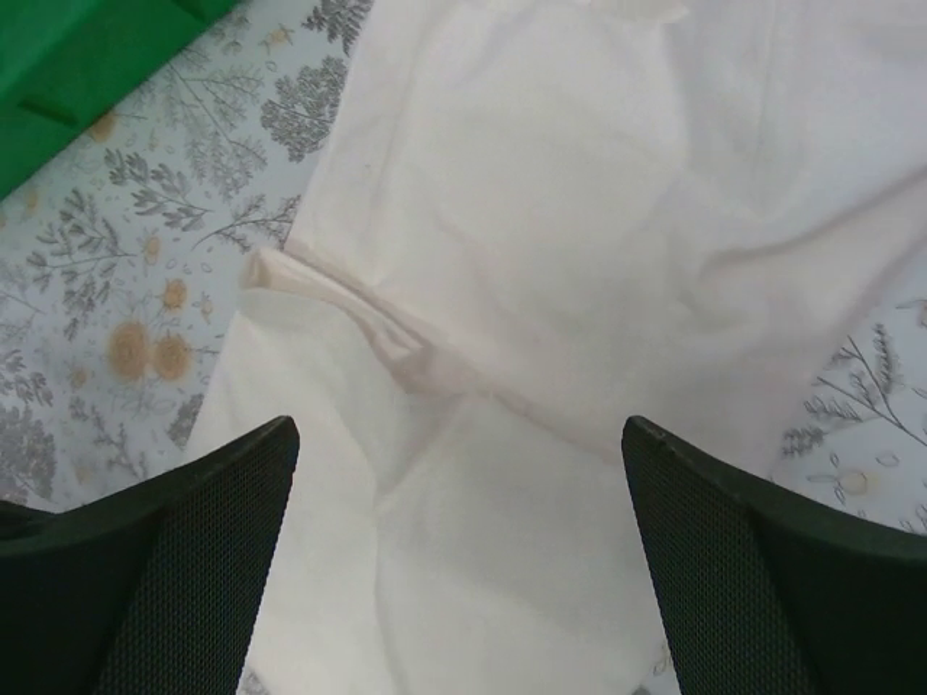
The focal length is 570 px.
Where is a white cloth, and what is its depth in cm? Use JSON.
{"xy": [648, 216], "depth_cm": 23.9}
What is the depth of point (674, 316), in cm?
23.4
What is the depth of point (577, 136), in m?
0.252
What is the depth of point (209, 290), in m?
0.339
